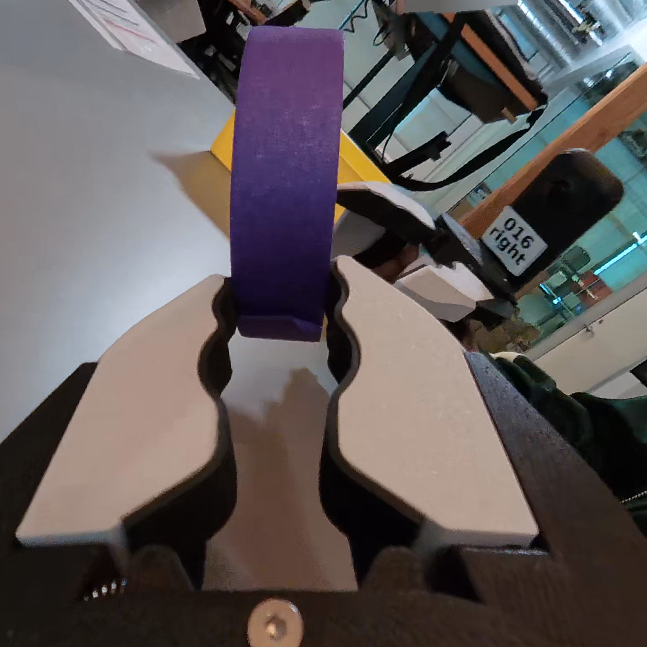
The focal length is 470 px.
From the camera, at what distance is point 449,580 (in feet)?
0.214

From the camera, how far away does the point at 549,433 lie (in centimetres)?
8.2

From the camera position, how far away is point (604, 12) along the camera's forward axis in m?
4.422

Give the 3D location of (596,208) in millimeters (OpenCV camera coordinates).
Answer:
(155, -68, 284)

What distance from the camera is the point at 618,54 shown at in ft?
12.665

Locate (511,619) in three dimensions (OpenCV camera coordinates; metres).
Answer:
(0.021, 0.034, 0.057)

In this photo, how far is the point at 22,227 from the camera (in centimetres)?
22.1

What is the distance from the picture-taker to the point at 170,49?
2.229ft

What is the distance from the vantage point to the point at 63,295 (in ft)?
0.698

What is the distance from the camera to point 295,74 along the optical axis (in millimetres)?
111

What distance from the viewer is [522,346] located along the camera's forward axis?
14.783 ft
